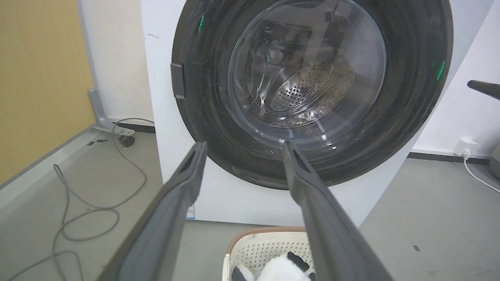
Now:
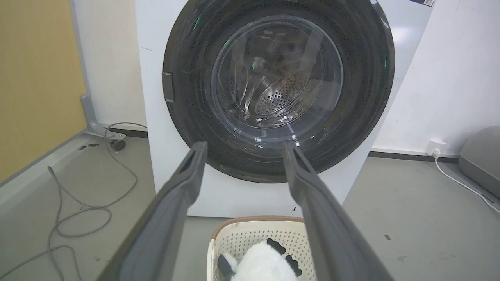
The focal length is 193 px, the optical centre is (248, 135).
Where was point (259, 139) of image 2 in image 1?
[282, 141]
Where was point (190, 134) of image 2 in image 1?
[200, 132]
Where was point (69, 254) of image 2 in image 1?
[74, 259]
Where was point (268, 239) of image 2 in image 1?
[289, 253]
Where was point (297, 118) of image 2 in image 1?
[324, 116]
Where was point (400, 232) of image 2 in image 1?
[430, 243]
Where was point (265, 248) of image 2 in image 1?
[286, 263]
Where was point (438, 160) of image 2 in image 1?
[467, 161]
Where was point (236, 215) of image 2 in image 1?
[251, 221]
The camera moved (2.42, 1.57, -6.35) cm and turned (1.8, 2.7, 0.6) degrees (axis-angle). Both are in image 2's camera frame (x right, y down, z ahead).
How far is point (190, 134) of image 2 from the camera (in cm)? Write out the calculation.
Same point in image 1: (200, 132)
Lens distortion: small
Without the rotation = (200, 132) rotated by (-1.8, -2.7, -0.6) degrees = (190, 139)
Parallax in y = 139 - 134 = 5 px, too small to triangulate
Estimated depth ≈ 46.1 cm
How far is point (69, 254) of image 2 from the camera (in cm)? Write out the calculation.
Same point in image 1: (74, 259)
Lens distortion: too large to triangulate
Estimated depth ≈ 52.9 cm
